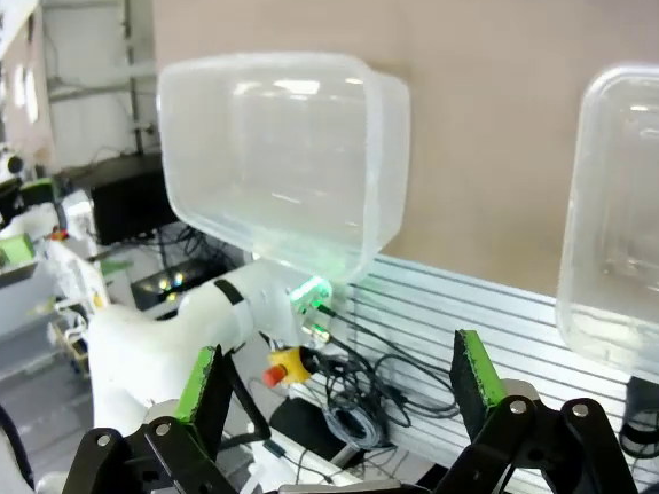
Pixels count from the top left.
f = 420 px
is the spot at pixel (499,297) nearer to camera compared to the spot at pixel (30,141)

Yes

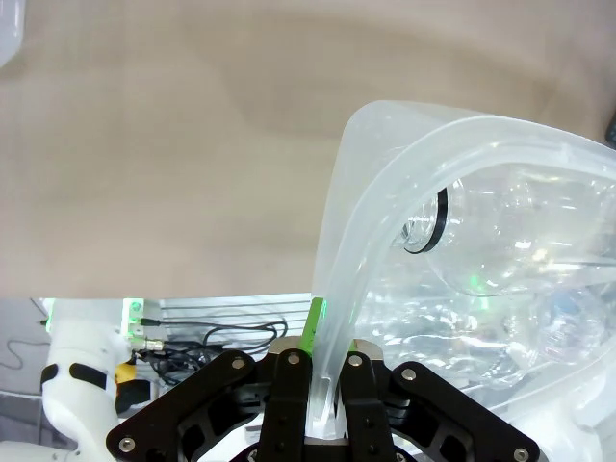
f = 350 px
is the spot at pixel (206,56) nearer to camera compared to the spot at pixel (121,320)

Yes

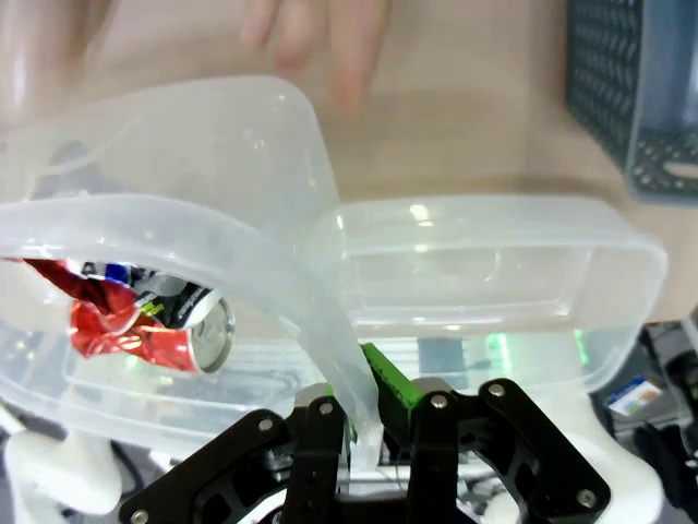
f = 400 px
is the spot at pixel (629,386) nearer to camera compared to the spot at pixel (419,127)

No

